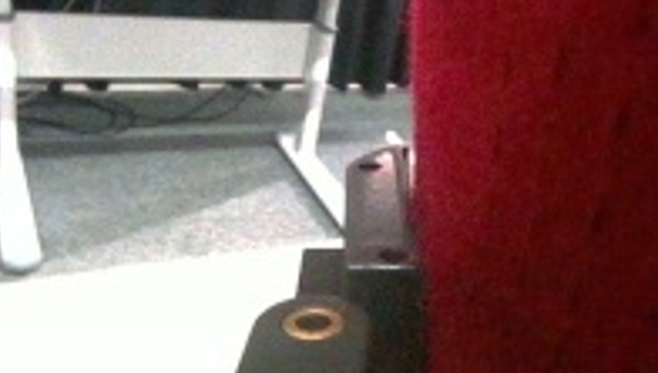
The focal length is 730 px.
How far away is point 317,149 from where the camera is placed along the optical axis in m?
1.940

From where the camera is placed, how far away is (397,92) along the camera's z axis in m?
2.396

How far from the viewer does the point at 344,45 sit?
83.34 inches

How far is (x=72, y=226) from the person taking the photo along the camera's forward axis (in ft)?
4.772

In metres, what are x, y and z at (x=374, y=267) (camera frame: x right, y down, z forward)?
(0.005, 0.009, 0.083)

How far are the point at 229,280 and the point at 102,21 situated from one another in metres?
1.140

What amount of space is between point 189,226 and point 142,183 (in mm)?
195

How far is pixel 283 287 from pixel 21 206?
1070 mm

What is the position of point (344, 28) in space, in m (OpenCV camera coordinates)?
(0.047, -0.452, 2.082)

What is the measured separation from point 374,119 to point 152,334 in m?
1.768

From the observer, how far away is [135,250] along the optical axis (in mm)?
1419

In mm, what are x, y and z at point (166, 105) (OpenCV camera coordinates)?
(-442, -221, 2016)

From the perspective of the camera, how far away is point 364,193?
0.100 metres

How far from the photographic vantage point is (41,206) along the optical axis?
1.489m

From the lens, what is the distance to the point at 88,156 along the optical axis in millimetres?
1701

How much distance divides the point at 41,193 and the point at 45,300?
1.154 metres

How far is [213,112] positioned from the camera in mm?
2029
